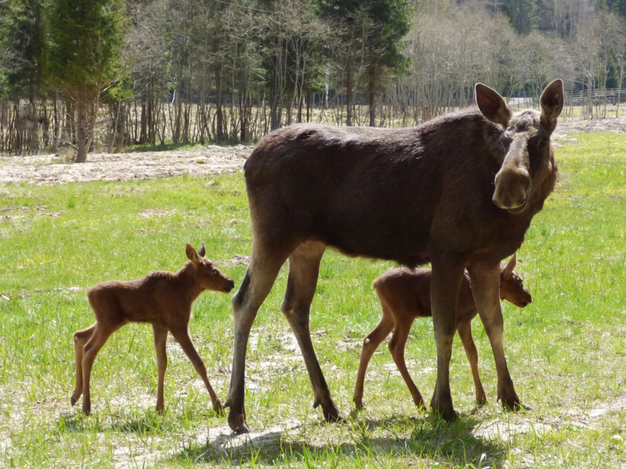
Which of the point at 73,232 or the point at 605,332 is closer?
the point at 605,332

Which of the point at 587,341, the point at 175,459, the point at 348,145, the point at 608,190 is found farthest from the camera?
the point at 608,190

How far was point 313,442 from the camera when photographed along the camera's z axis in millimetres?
12251

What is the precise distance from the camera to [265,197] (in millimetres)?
13699

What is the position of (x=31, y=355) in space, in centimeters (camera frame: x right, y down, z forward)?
(-317, 137, 1775)

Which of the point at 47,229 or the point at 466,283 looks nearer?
the point at 466,283

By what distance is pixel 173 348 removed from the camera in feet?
62.9

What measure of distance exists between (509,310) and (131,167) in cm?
4746

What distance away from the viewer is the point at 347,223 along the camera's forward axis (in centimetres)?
1335

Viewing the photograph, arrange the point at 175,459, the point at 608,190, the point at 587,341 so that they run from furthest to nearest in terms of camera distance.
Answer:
the point at 608,190, the point at 587,341, the point at 175,459

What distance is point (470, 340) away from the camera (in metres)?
14.6

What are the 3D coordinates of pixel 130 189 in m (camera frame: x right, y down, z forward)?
(-6.36, -1.58, 55.10)

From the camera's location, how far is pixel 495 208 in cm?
1222

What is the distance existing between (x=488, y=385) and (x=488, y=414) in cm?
249

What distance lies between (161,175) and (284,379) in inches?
1863

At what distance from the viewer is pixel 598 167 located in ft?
198

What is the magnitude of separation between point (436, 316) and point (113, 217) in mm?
32488

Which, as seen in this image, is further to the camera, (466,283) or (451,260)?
(466,283)

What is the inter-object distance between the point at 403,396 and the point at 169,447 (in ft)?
13.0

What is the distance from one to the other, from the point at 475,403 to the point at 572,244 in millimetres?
18783

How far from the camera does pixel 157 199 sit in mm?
50868

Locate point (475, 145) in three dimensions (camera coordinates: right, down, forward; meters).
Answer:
(1.31, -0.72, 12.81)

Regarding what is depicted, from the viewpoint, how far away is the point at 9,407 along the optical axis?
14273 millimetres
